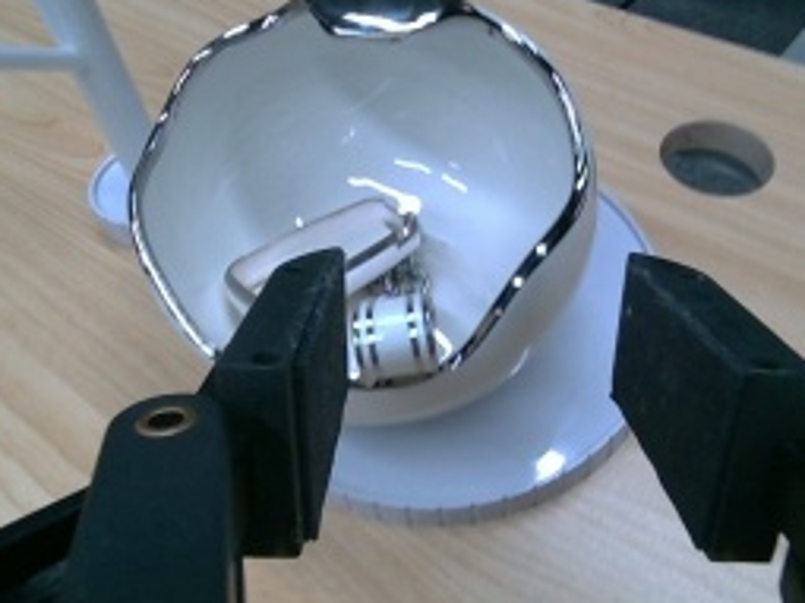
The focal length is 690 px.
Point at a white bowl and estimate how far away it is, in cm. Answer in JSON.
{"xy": [370, 96], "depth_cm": 24.3}
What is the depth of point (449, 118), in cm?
23.4
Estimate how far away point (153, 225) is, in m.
0.198
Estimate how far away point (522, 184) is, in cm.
22.2
